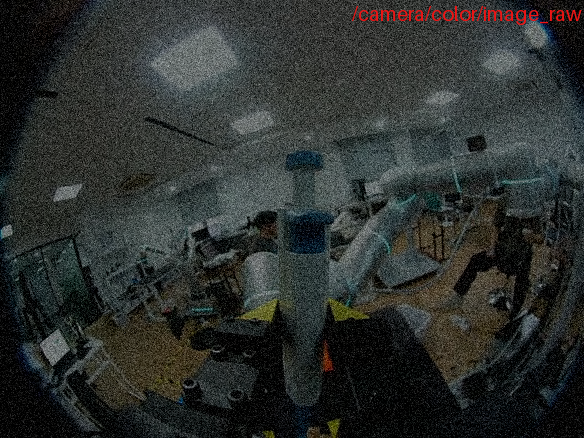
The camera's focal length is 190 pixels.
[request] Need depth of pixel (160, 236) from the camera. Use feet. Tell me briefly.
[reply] The camera sees pixel (160, 236) at a depth of 14.8 feet.
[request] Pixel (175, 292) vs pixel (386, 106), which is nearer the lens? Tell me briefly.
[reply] Comparing pixel (175, 292) with pixel (386, 106), the nearer to the camera is pixel (386, 106).
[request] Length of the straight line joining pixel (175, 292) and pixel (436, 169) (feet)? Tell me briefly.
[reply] Pixel (436, 169) lies at a distance from pixel (175, 292) of about 15.3 feet.
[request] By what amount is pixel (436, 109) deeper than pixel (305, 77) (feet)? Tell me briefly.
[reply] The additional distance from the camera to pixel (436, 109), beyond pixel (305, 77), is 4.5 feet.
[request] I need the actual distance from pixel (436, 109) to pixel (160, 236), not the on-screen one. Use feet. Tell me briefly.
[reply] The straight-line distance between pixel (436, 109) and pixel (160, 236) is 26.4 feet.
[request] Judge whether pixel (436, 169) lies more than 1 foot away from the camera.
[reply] yes
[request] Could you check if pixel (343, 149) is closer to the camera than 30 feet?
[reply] yes
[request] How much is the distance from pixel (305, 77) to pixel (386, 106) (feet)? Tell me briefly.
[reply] Pixel (386, 106) lies at a distance from pixel (305, 77) of about 7.1 feet.
